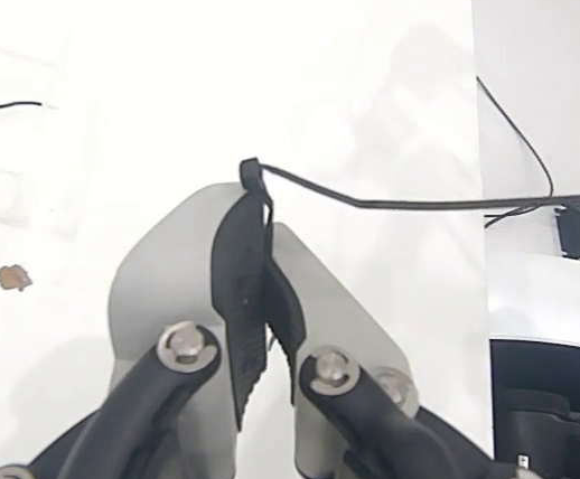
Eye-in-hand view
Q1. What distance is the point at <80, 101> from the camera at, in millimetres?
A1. 263 mm, roughly.

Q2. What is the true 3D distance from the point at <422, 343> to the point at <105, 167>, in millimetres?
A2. roughly 186 mm

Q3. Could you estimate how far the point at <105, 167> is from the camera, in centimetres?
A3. 25.6 cm.

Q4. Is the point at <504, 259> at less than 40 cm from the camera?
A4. no

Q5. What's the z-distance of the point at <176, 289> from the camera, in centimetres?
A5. I'd say 10.2 cm.

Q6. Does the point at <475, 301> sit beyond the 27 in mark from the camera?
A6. no

